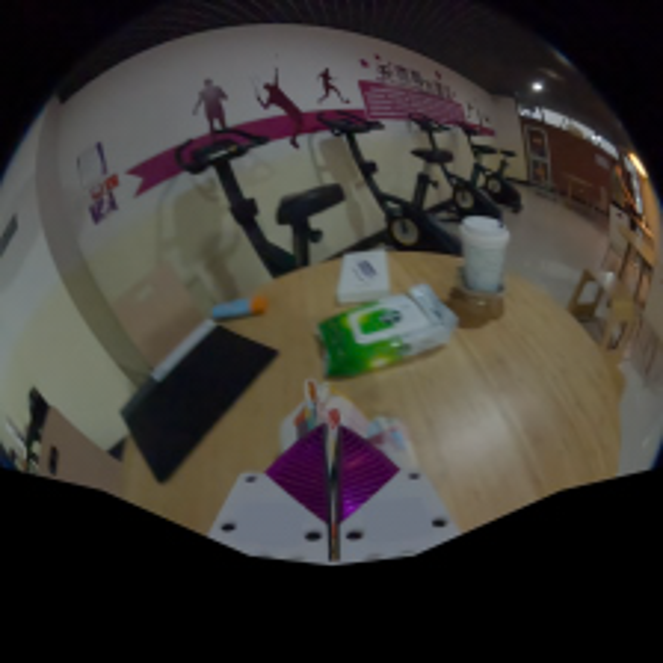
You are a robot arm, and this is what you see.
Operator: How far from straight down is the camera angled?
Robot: 51 degrees
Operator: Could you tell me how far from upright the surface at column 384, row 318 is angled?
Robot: 88 degrees
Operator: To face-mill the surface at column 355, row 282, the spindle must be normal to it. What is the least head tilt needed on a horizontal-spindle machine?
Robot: 87 degrees
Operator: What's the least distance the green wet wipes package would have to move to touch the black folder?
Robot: 9 cm
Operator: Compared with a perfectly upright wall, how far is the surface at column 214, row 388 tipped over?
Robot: 87 degrees
